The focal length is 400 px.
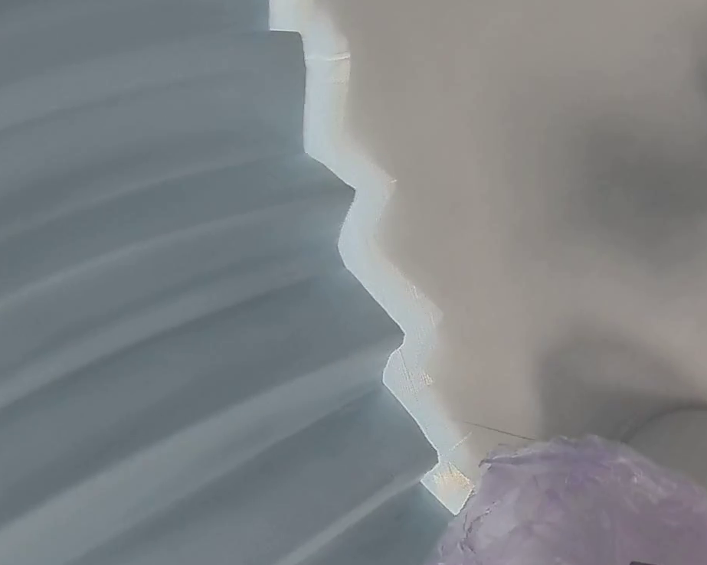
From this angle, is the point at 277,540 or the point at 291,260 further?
the point at 291,260

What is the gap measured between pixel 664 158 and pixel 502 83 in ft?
0.549

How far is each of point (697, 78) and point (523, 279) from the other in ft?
0.806

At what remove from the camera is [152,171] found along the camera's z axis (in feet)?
1.540

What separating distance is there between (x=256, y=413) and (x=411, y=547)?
0.378 meters

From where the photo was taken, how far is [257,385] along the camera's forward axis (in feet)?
1.559

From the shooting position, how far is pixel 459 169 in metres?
0.428

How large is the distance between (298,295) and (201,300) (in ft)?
0.434

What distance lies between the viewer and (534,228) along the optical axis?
14.45 inches

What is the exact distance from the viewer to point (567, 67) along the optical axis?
0.293 meters

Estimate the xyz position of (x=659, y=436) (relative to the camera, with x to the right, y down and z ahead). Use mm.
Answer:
(262, 123, 258)

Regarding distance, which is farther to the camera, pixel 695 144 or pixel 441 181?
pixel 441 181

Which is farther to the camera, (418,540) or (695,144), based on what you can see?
(418,540)

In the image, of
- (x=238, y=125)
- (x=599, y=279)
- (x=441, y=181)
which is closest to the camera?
(x=599, y=279)

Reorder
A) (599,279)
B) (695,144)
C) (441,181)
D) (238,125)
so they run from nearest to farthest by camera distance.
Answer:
1. (695,144)
2. (599,279)
3. (441,181)
4. (238,125)

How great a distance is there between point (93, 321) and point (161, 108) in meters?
0.257

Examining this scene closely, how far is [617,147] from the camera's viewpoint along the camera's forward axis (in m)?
0.276

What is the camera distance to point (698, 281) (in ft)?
0.780

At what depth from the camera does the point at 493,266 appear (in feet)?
1.392

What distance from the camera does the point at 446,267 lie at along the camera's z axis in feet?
1.596

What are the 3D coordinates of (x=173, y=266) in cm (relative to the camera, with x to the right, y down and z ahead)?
(-22.0, -2.6, 49.0)

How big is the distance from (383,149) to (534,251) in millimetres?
244

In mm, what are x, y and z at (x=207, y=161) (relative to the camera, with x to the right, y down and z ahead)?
(-185, -155, 511)
